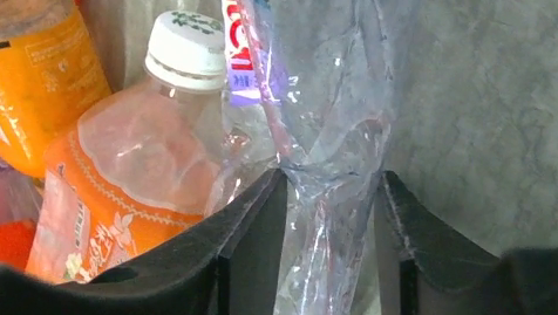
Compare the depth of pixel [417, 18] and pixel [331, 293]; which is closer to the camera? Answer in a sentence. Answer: Looking at pixel [417, 18] and pixel [331, 293], the camera sits closer to pixel [417, 18].
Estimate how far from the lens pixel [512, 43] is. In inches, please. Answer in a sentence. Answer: Relative to the camera, pixel [512, 43] sits at a depth of 4.4 inches.
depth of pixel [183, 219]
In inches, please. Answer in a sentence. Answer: Relative to the camera, pixel [183, 219] sits at a depth of 7.2 inches.
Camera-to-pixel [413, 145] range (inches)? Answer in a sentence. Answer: The distance between the lens and pixel [413, 145] is 5.6 inches.
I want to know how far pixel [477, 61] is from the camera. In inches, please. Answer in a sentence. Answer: The scene depth at pixel [477, 61] is 4.7 inches.
